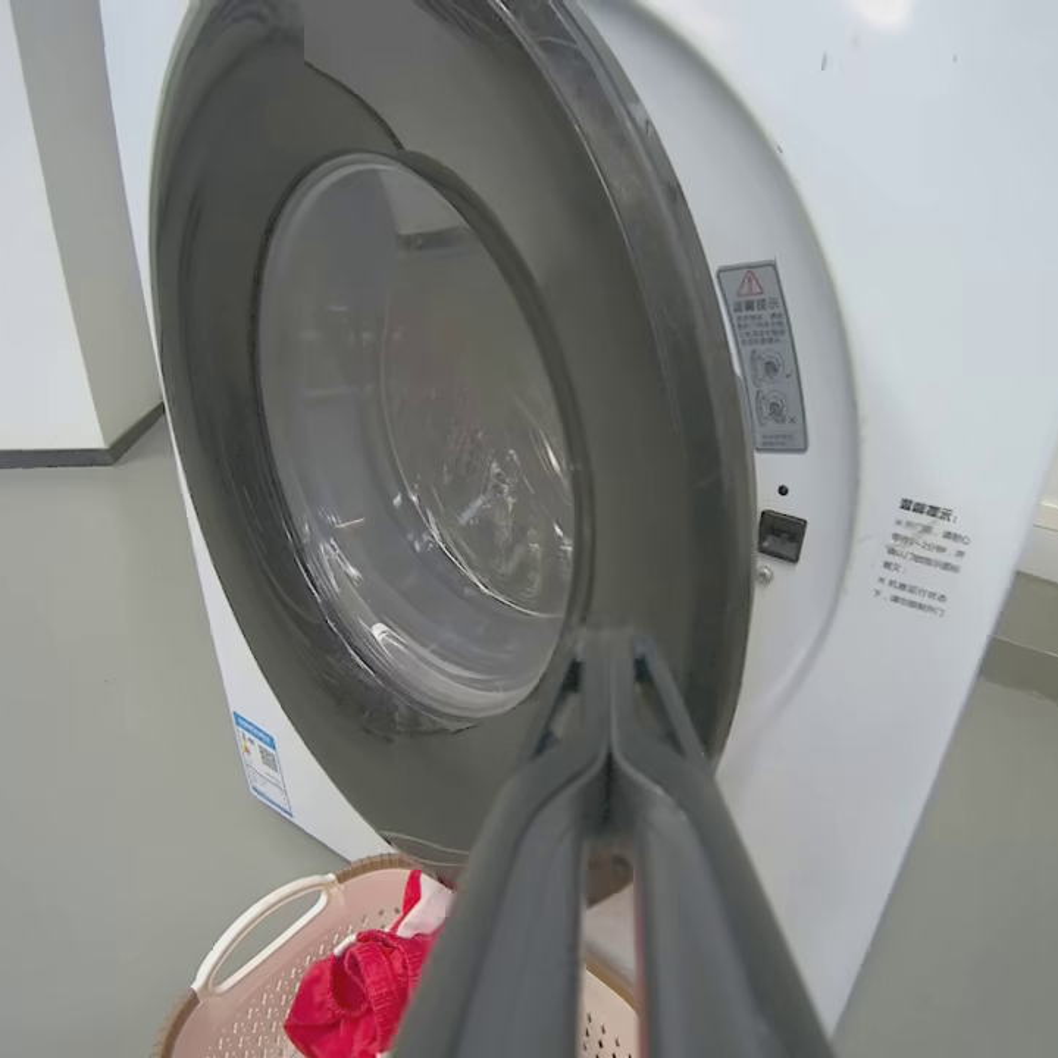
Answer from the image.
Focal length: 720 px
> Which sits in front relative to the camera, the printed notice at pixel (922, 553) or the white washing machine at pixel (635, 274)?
The white washing machine.
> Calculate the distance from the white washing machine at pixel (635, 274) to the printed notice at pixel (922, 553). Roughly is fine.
18 cm.
